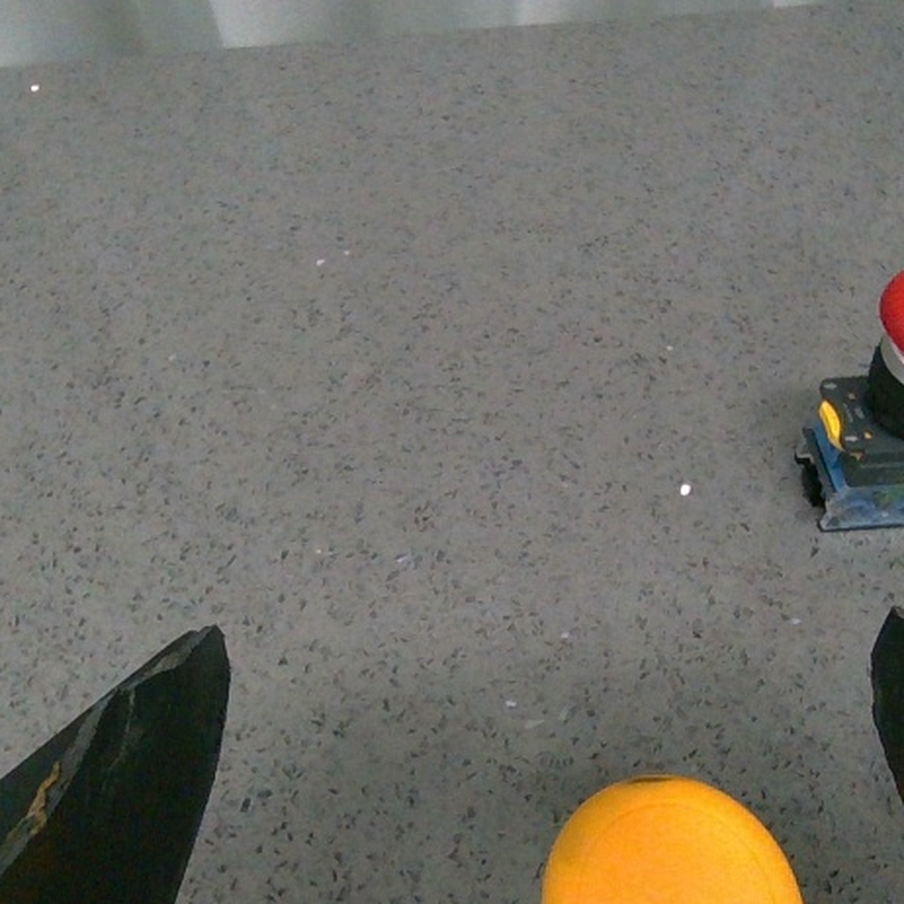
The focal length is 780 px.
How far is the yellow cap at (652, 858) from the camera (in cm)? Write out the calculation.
Actual size ≈ 3.4 cm
Opposite edges: (550, 858), (785, 858)
Size in the image = 785 - 550 = 235 px
Depth = focal length · actual size / size in the image = 780 · 3.4 / 235 = 11.3 cm
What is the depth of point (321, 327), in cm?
29.4
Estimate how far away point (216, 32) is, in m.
0.427
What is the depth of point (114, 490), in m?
0.253
